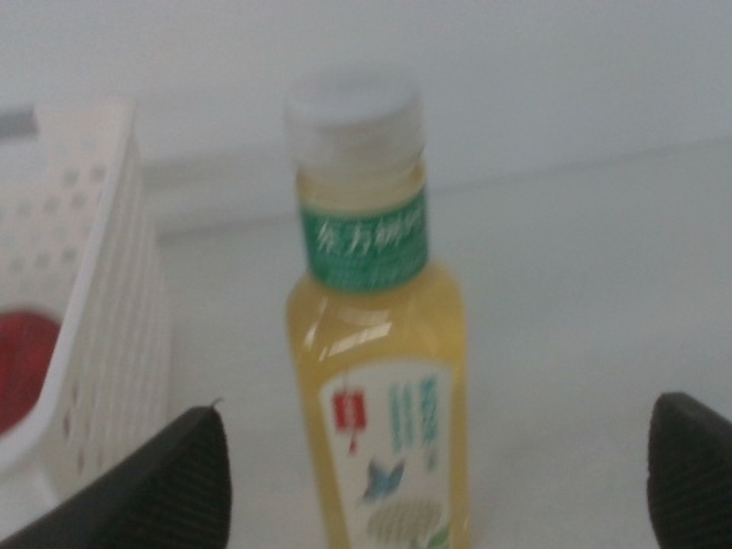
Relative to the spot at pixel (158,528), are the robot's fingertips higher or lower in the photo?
Higher
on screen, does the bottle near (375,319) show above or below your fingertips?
Above
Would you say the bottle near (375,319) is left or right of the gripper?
Left
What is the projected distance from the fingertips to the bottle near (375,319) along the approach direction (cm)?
Approx. 10.0 cm
